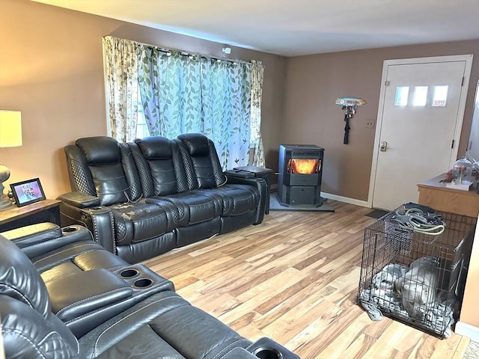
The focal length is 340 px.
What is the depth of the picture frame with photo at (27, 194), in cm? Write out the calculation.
Opposite edges: (12, 196), (42, 187)
Physical span ≈ 26.8 cm
Apparent span = √((42 - 12)² + (196 - 187)²) = 31 px
Distance = focal length · physical span / apparent span = 340 · 26.8 / 31 = 293.9 cm
